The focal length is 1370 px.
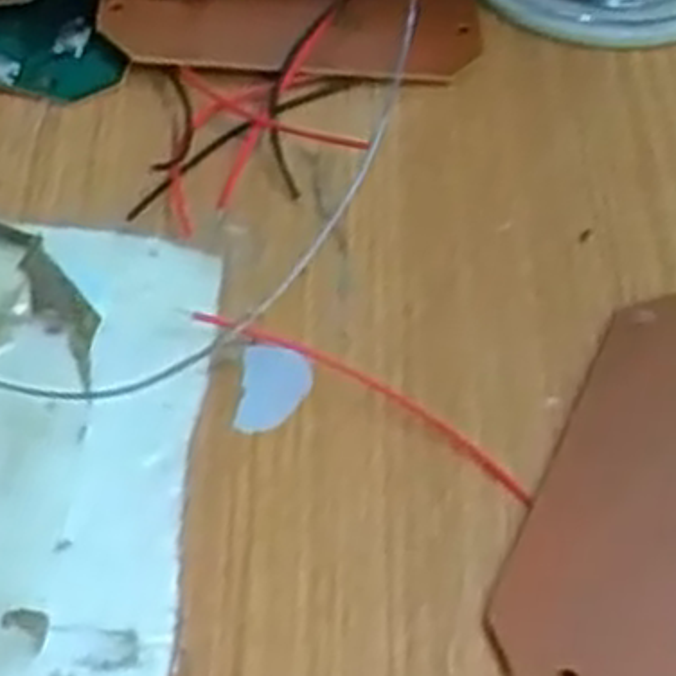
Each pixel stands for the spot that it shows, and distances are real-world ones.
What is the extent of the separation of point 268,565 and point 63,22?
119 mm

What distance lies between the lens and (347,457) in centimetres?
21.4

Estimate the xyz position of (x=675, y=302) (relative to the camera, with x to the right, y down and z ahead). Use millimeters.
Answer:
(56, -6, 231)

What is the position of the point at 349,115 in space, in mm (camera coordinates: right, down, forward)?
(2, -42, 260)

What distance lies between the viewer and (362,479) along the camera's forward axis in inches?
8.33

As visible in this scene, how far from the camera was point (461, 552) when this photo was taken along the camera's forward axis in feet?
0.672

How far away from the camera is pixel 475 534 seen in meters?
0.206

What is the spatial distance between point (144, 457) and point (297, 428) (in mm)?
24

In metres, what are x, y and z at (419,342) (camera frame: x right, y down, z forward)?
(0.014, 0.001, 0.229)

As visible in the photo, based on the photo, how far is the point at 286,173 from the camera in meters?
0.246

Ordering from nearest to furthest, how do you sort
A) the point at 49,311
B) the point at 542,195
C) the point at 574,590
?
the point at 574,590
the point at 49,311
the point at 542,195

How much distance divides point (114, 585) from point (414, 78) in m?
0.117

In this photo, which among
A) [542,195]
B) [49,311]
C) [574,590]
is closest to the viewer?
[574,590]

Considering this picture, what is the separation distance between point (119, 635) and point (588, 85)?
0.473ft

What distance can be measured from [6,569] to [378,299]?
0.243 feet

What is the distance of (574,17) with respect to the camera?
0.272 metres

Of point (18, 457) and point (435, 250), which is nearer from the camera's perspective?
point (18, 457)

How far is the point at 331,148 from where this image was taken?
0.810 feet

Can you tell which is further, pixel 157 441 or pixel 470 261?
pixel 470 261

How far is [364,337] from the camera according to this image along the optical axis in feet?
0.741

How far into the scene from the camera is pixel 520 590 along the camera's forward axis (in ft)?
0.652

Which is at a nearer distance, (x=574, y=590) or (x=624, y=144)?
(x=574, y=590)

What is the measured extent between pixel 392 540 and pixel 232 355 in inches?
1.58
